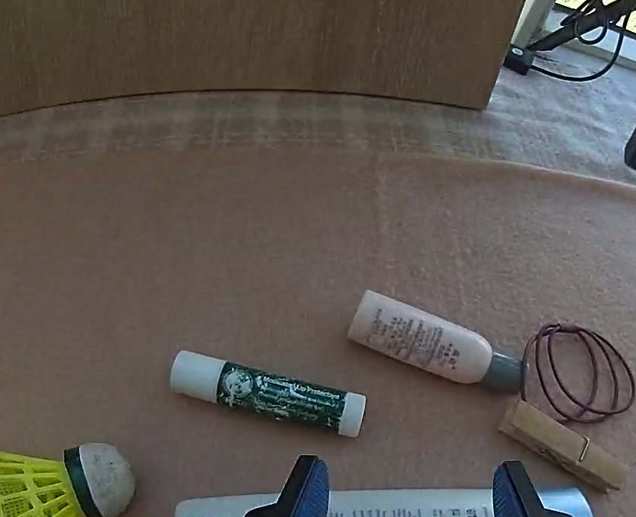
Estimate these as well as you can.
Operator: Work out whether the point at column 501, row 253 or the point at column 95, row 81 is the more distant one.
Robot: The point at column 95, row 81.
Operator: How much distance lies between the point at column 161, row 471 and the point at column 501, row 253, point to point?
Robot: 17.7 cm.
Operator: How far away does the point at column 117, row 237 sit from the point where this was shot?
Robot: 20.6 cm.
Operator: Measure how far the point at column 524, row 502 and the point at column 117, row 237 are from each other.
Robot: 19.6 cm.
